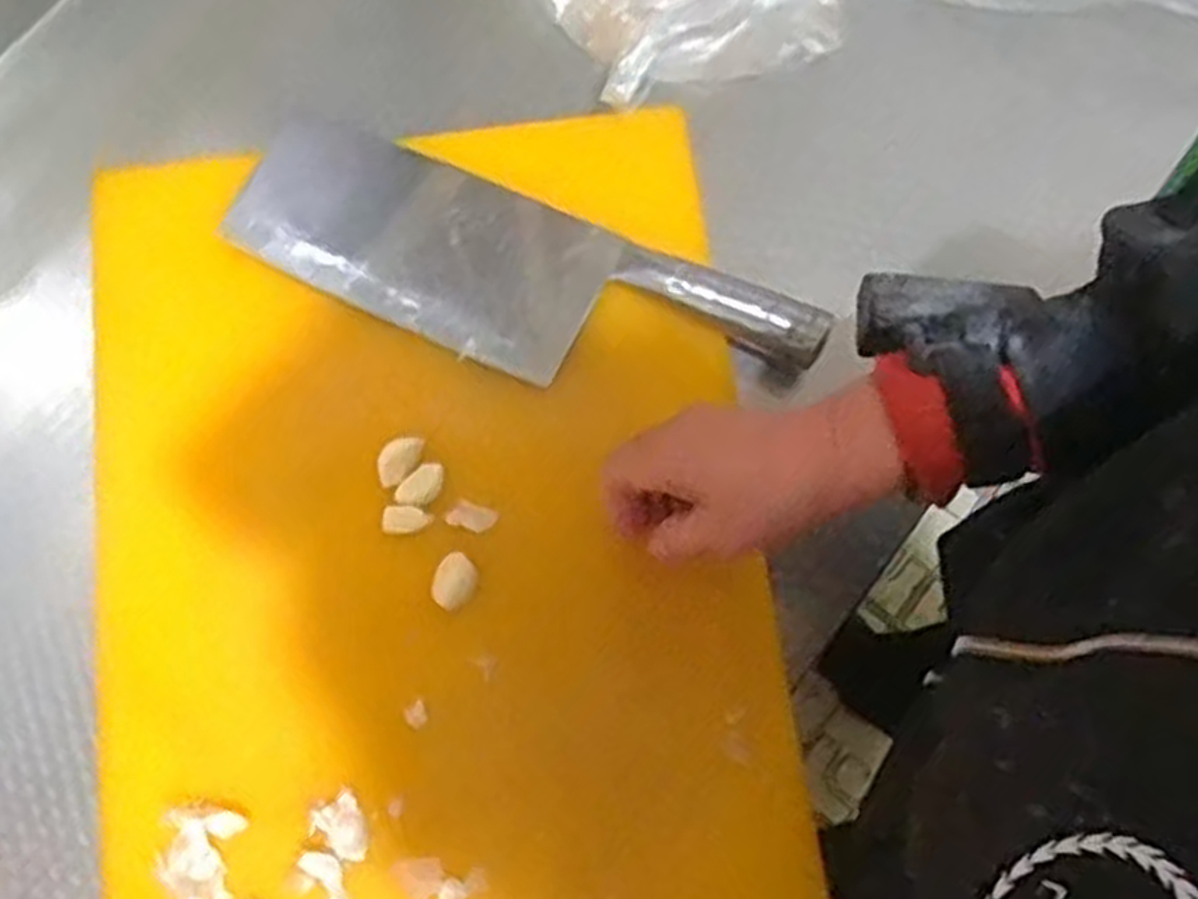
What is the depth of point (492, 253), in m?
0.55
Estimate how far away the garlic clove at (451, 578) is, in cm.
52.1
